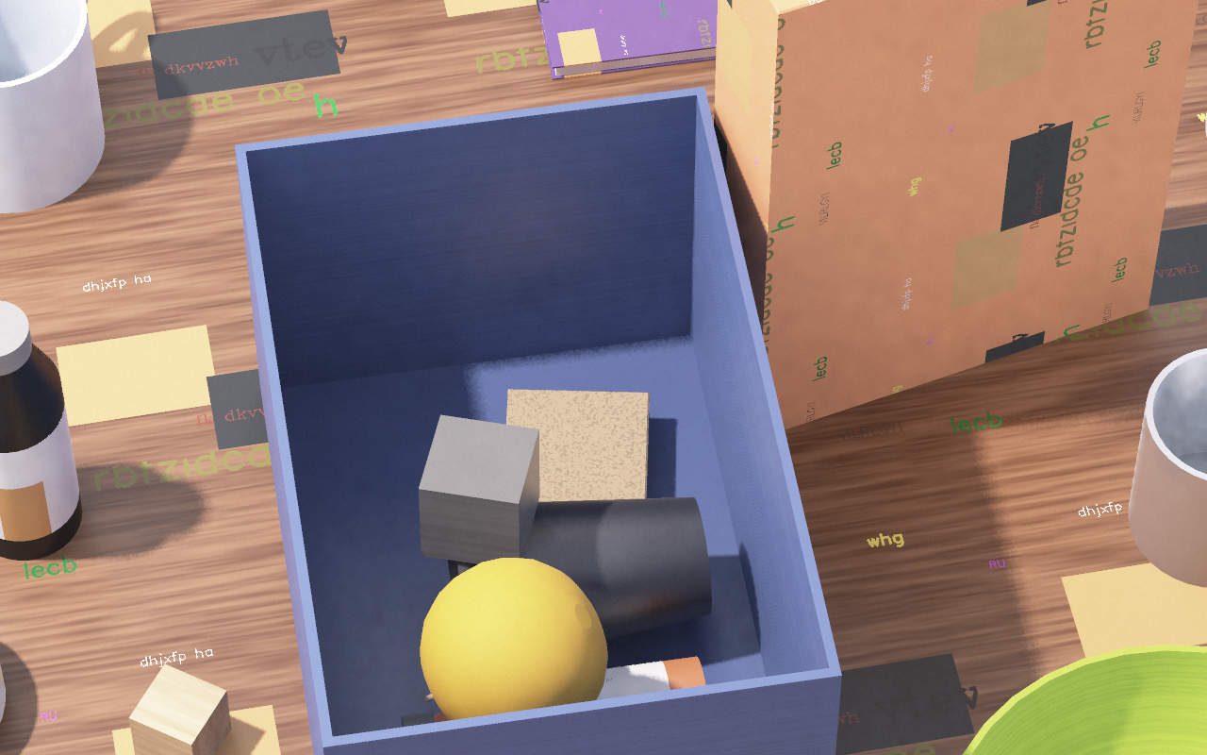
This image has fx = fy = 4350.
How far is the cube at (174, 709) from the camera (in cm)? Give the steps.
Physical span ≈ 4.0 cm
Edge pixels: (134, 709), (228, 709)
Span in the image = 228 − 134 = 94 px
Depth = focal length × physical span ÷ span in the image = 4350 × 4.0 ÷ 94 = 185.1 cm
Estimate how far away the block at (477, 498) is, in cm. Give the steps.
Physical span ≈ 5.8 cm
Edge pixels: (468, 561), (489, 422)
Span in the image = √((489 − 468)² + (561 − 422)²) = 141 px
Depth = focal length × physical span ÷ span in the image = 4350 × 5.8 ÷ 141 = 178.9 cm
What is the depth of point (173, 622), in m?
1.88
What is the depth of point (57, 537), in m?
1.90
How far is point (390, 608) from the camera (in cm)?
188.3
